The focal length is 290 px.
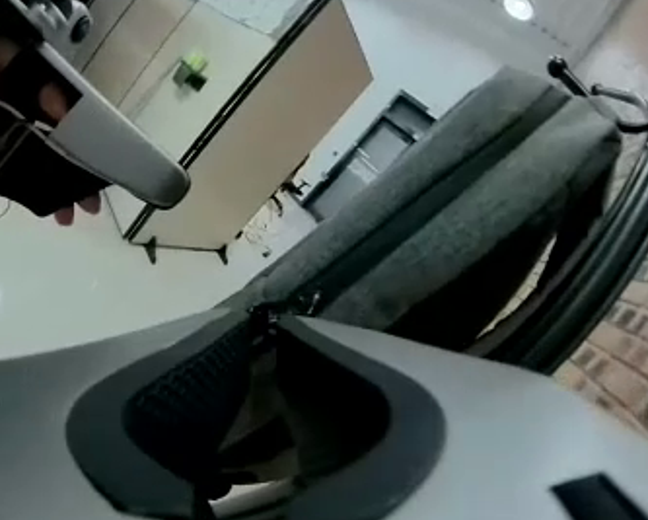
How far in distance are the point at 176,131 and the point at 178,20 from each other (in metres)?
0.825

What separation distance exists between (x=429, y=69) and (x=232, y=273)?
4802 millimetres

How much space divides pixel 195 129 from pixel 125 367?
150.2 cm

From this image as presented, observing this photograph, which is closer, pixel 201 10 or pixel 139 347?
pixel 139 347

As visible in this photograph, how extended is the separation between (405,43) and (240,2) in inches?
180.44

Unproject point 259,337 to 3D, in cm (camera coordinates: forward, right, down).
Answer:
(11.5, -2.4, 3.1)

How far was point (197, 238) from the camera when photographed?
6.327 ft

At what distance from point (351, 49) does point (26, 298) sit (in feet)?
6.514

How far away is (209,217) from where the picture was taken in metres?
1.817

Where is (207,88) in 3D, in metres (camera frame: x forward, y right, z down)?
(1.235, -0.589, -0.855)

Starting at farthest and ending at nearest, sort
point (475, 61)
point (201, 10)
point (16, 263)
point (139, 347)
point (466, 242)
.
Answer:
point (475, 61), point (201, 10), point (16, 263), point (466, 242), point (139, 347)

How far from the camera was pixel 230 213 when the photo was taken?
1944 millimetres

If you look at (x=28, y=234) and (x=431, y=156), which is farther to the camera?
(x=28, y=234)

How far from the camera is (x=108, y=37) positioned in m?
1.516

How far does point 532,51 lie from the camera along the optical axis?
3.804 metres

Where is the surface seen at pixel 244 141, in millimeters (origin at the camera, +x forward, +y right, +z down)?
(1453, -428, -632)

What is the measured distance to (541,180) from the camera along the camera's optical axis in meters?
0.134

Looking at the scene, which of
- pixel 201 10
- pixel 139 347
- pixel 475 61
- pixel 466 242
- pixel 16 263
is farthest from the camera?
pixel 475 61

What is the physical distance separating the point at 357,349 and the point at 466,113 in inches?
5.41

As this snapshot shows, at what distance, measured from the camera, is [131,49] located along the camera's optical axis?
1429 millimetres

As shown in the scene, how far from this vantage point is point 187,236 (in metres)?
1.829

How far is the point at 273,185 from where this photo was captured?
6.642 ft

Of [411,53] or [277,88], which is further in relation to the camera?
[411,53]
